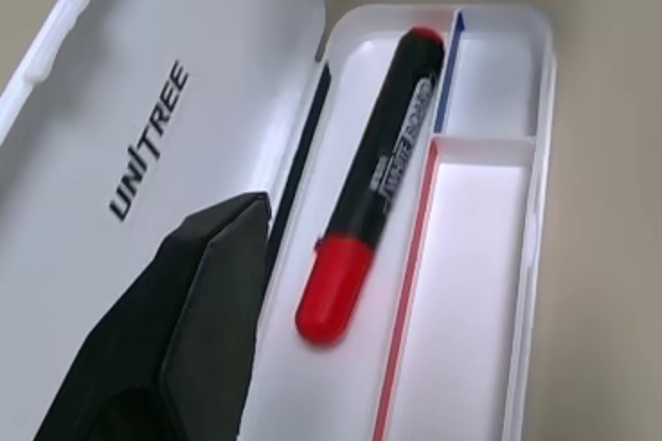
1. So how far away from us is the red marker in this picture (centimetres)?
22.2 centimetres.
